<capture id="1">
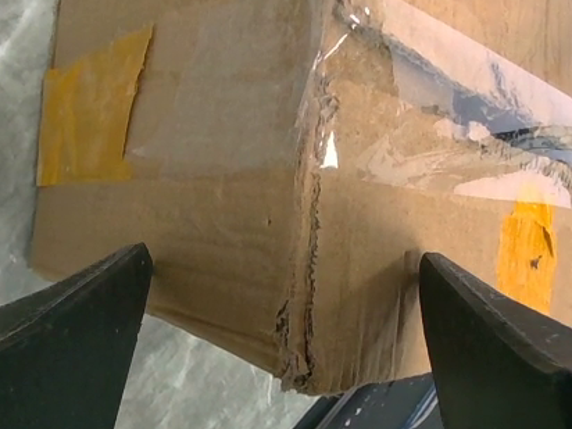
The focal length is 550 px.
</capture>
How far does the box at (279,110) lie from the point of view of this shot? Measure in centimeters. 12.7
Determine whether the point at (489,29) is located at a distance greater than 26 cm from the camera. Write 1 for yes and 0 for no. 0
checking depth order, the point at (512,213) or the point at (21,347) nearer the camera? point at (21,347)
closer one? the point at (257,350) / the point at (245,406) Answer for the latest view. point at (257,350)
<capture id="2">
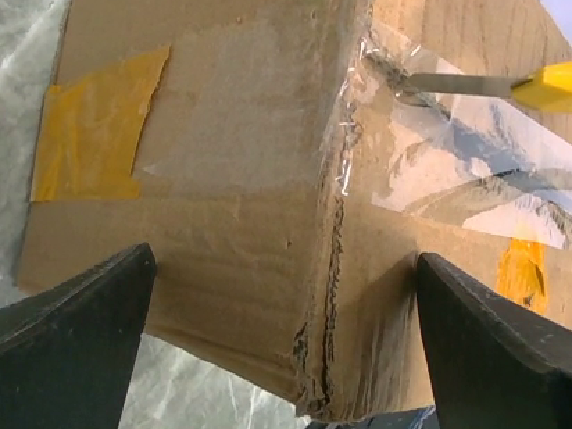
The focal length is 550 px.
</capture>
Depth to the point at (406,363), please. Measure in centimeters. 14.5
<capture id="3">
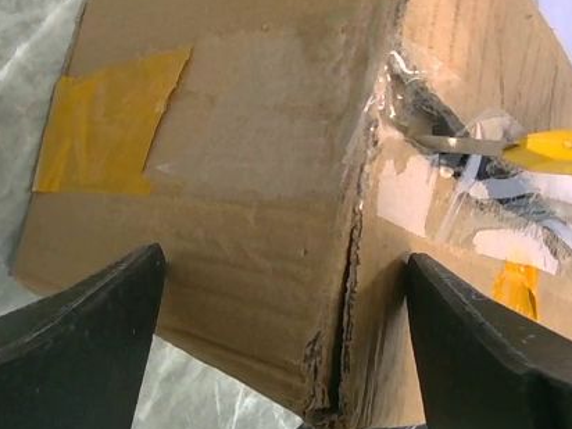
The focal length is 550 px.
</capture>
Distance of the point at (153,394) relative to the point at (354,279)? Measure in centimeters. 22.0
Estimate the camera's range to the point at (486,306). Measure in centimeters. 10.2
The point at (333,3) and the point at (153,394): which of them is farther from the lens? point at (153,394)
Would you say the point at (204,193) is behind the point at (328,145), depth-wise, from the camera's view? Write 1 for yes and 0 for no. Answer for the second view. 1
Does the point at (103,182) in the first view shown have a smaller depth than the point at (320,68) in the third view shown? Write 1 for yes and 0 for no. 0
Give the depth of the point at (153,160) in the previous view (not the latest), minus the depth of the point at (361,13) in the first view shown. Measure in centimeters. 4.7
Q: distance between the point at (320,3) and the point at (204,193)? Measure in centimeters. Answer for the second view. 5.9
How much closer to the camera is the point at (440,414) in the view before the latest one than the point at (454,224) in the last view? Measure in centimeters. 2.9
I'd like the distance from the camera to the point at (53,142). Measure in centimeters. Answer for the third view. 23.3
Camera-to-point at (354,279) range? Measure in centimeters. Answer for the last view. 12.2
